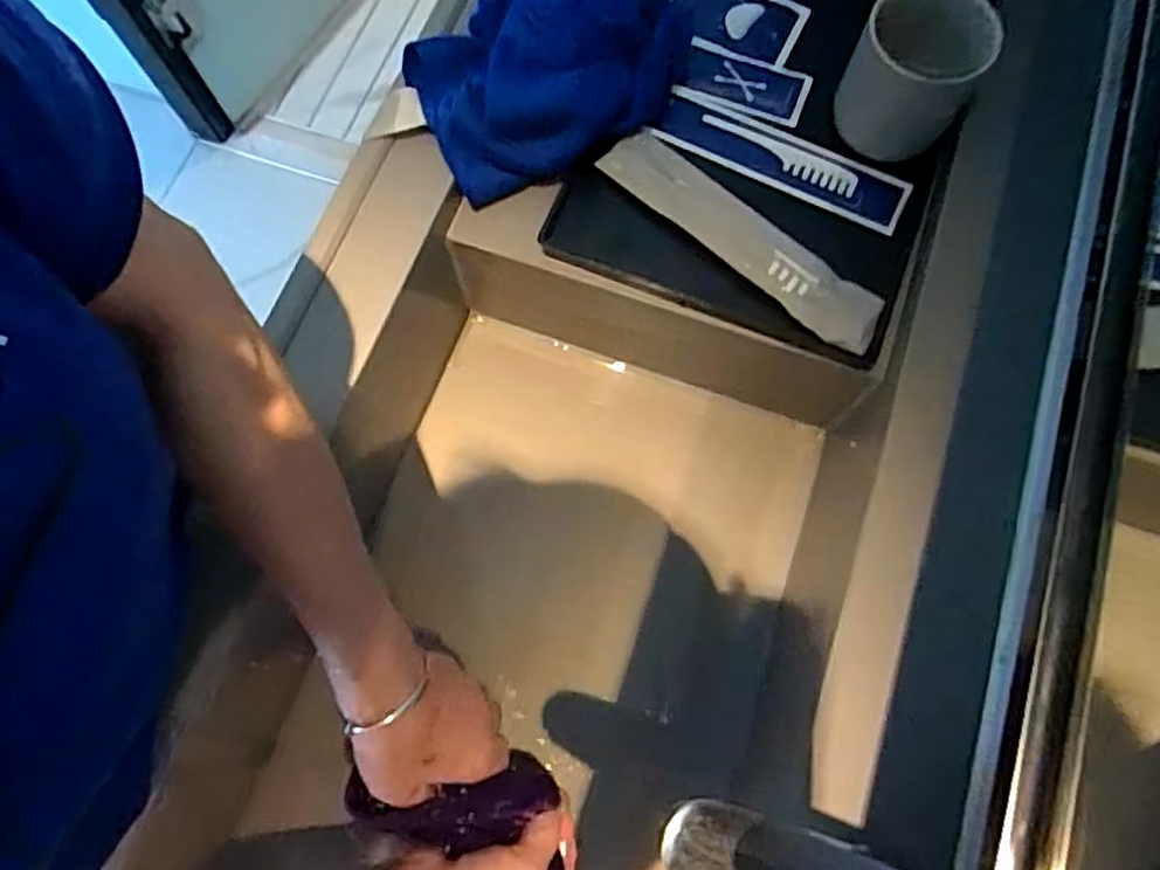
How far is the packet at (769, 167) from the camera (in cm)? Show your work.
Edge pixels: (667, 112), (901, 211)
True span ≈ 18.7 cm
Span in the image = √((901 - 667)² + (211 - 112)²) = 254 px
Focal length ≈ 730 px
Distance = focal length · true span / span in the image = 730 · 18.7 / 254 = 53.7 cm
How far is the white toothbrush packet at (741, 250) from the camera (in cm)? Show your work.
Edge pixels: (613, 146), (872, 334)
True span ≈ 22.4 cm
Span in the image = √((872 - 613)² + (334 - 146)²) = 320 px
Distance = focal length · true span / span in the image = 730 · 22.4 / 320 = 51.1 cm
